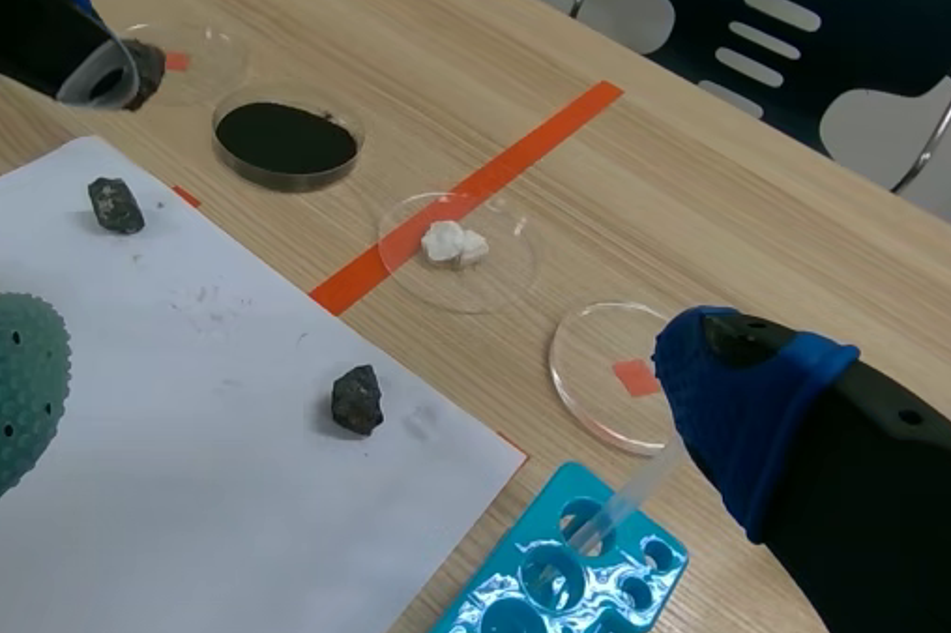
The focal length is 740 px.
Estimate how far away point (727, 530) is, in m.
0.331
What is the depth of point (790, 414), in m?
0.087
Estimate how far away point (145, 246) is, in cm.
37.0
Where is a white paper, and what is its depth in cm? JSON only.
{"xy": [169, 598], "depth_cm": 26.8}
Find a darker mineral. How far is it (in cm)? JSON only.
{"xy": [356, 411], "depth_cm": 31.8}
